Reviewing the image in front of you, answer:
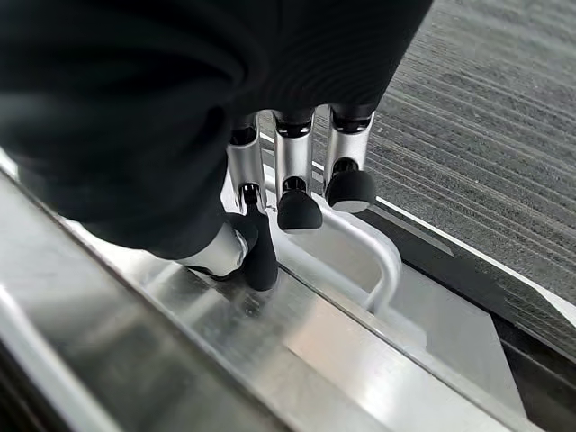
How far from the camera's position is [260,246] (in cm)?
13.7

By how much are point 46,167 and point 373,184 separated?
4.69 inches

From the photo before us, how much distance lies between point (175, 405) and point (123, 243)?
1.88 inches

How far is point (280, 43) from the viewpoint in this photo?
0.060 meters

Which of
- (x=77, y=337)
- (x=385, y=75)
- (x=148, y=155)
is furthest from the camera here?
(x=77, y=337)

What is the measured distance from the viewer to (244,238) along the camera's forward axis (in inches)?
4.80

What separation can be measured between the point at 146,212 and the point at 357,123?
0.090 m

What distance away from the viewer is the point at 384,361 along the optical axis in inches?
5.04

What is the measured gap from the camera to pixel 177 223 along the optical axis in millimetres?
73

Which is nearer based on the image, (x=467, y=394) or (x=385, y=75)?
(x=385, y=75)

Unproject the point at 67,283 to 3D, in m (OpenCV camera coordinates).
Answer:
(-0.089, 0.023, 0.123)

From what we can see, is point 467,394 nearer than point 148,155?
No

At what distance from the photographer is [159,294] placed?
0.317 ft

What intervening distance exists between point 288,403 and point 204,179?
69 mm

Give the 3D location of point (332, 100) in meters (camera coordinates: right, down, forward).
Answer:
(0.017, -0.038, 0.084)

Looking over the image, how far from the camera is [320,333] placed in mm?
101

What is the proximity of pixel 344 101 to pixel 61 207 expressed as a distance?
0.259 feet

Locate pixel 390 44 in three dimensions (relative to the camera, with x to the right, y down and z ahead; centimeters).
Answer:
(2.7, -4.4, 6.7)

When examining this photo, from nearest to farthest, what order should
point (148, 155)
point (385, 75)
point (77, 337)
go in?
point (148, 155)
point (385, 75)
point (77, 337)

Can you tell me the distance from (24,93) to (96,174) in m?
0.015

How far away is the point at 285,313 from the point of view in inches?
4.04

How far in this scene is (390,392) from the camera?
0.122m

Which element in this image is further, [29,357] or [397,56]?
[29,357]
